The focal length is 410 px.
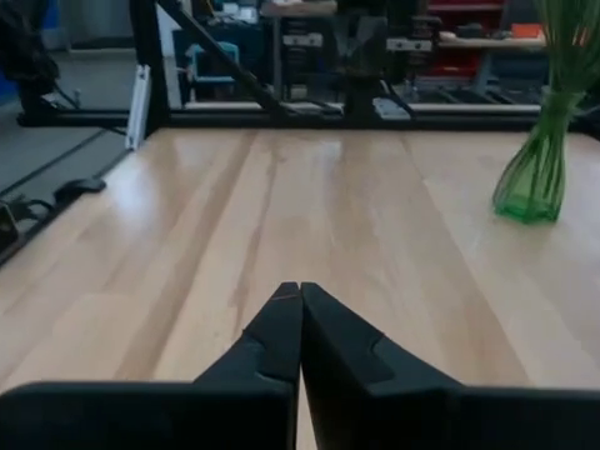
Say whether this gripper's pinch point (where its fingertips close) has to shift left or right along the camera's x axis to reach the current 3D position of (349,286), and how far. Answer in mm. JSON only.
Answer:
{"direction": "right", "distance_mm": 39}

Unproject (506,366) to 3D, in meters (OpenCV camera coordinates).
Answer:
(0.133, 0.092, 0.272)

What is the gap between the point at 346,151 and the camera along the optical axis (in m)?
0.617

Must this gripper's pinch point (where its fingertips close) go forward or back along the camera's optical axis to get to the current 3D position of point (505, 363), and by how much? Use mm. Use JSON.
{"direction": "forward", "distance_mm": 165}

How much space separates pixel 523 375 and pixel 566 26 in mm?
296

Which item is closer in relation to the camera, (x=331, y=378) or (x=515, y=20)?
(x=331, y=378)

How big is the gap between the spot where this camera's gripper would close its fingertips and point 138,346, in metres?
0.207

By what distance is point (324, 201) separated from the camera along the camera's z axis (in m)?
0.470

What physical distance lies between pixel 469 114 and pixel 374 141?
8.31 inches

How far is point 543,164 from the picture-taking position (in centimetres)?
42.0

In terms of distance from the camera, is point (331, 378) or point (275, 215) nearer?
point (331, 378)

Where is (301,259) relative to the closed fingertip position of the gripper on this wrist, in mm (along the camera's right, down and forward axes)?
(0, 12, 259)

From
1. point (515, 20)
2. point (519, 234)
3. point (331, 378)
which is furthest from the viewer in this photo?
point (515, 20)

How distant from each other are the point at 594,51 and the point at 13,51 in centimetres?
78.6

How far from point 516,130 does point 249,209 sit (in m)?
0.514

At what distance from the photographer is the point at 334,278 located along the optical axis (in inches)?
13.63

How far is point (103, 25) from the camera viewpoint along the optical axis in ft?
15.242

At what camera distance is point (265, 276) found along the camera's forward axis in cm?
34.4

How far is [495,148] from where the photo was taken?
639 mm

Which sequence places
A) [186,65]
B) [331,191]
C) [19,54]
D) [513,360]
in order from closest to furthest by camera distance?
1. [513,360]
2. [331,191]
3. [19,54]
4. [186,65]

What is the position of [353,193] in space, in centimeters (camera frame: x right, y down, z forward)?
(6.2, -3.8, 49.1)

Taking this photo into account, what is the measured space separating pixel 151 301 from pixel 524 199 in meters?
0.376

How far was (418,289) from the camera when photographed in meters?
0.337

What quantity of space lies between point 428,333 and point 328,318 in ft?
0.773

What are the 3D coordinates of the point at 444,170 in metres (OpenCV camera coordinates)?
(0.190, -0.072, 0.557)

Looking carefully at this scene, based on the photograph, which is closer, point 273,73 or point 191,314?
point 191,314

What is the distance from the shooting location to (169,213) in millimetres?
438
